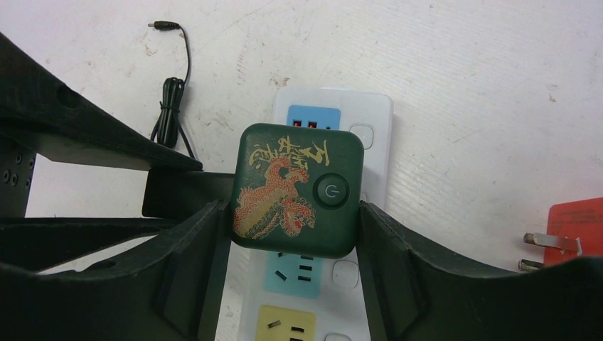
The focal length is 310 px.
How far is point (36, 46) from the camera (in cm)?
37.5
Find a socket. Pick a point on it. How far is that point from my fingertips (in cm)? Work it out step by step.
Where the fingertips would meet: at (292, 208), depth ≈ 14.9 cm
Socket: at (294, 270), depth ≈ 18.8 cm
Forward = object depth - fingertip depth = 18.8 - 14.9 = 3.9 cm
Right of the fingertips ≈ 0.0 cm
Down from the fingertips ≈ 4.3 cm
Straight-line distance = √(forward² + right² + down²) = √(3.9² + 0.0² + 4.3²) = 5.8 cm
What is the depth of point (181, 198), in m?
0.156
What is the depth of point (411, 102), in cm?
21.9
